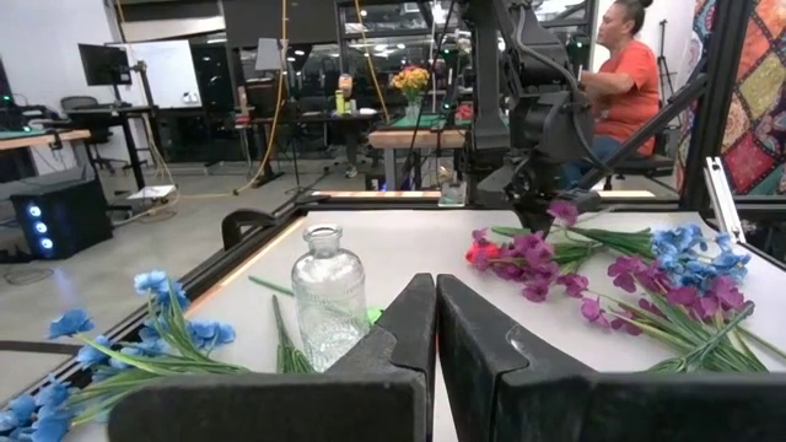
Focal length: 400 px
Which lateral direction should the blue bloom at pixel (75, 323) be displaced in so that it is horizontally centred in the frame, the camera remaining stationary? Return JSON.
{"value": "right"}

The vase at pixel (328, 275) is the target. Which way does the blue bloom have to move in the image to reach it, right or left? Return JSON.
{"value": "right"}

gripper moves left: farther from the purple flower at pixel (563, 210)? Return JSON.
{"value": true}

